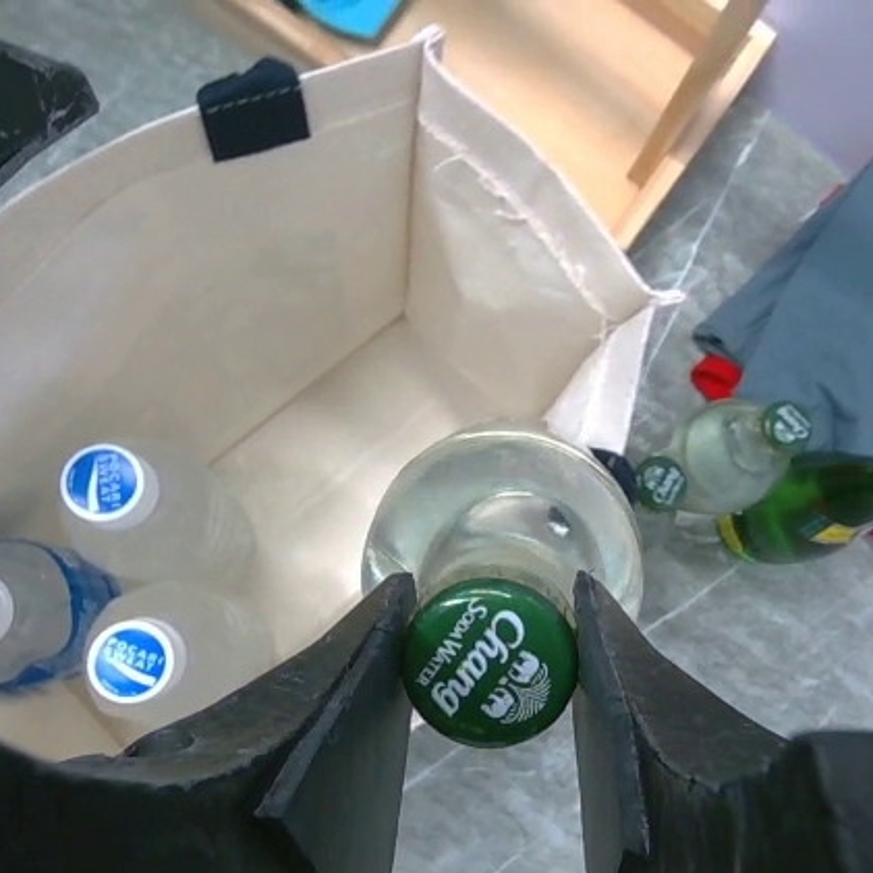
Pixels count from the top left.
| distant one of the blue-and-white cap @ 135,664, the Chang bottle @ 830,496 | Chang bottle |
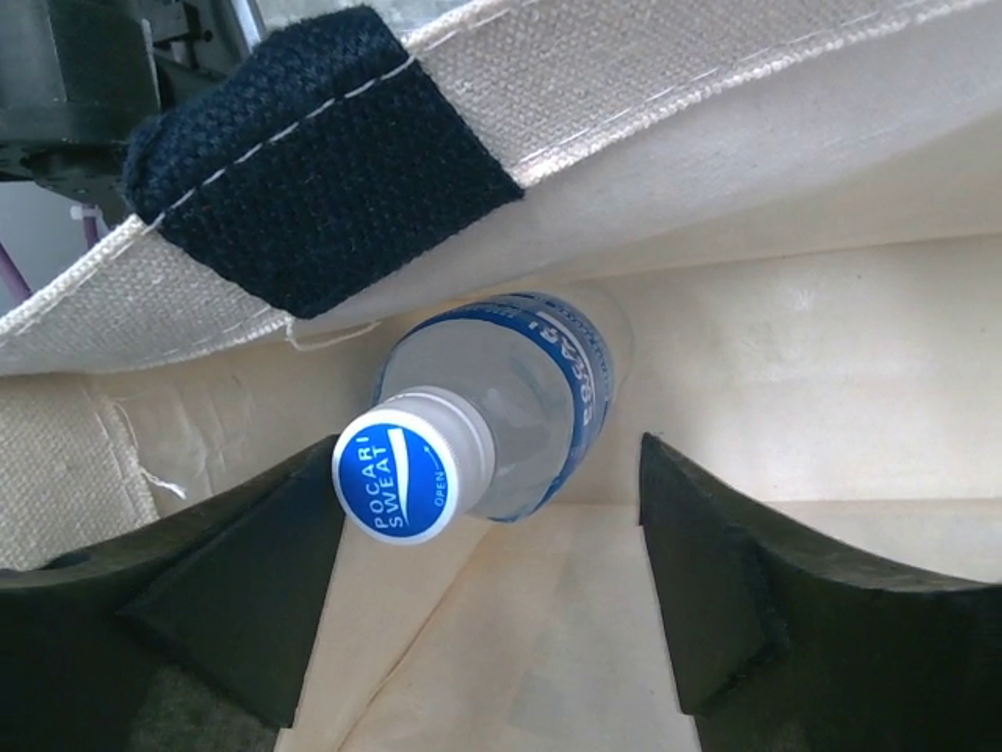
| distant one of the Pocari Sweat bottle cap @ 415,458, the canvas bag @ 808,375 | canvas bag |
